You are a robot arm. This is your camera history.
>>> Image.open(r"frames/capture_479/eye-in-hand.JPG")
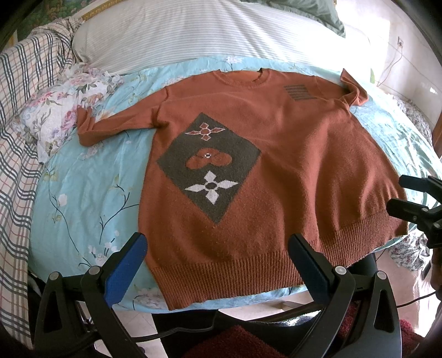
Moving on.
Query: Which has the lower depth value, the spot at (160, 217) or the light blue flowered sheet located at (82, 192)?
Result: spot at (160, 217)
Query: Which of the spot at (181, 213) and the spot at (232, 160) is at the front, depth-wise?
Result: spot at (181, 213)
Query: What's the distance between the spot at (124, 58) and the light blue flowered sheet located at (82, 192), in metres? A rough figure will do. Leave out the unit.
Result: 0.57
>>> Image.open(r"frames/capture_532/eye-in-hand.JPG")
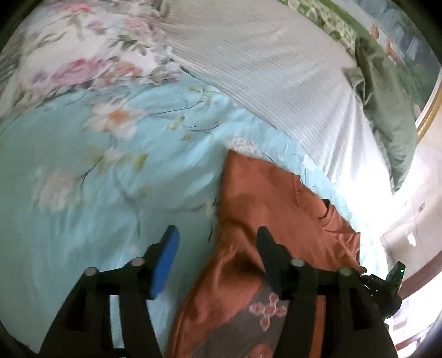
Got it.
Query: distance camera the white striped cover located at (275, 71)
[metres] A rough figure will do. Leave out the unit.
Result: 0.35
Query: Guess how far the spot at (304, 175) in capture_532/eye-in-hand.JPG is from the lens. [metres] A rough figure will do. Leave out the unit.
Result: 0.41
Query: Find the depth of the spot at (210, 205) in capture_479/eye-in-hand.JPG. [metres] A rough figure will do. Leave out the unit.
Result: 0.21
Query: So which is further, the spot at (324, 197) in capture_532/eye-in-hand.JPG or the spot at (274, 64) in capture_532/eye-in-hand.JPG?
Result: spot at (324, 197) in capture_532/eye-in-hand.JPG
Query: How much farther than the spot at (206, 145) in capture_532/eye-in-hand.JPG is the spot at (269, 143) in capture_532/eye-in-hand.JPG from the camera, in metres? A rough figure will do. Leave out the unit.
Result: 0.11
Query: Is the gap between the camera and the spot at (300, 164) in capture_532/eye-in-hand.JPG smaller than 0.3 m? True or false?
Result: False
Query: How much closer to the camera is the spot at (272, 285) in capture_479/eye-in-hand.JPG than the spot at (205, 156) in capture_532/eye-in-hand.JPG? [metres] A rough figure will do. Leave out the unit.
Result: 0.11
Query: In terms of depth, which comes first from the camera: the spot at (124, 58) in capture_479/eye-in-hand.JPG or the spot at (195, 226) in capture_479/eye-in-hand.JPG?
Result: spot at (195, 226) in capture_479/eye-in-hand.JPG
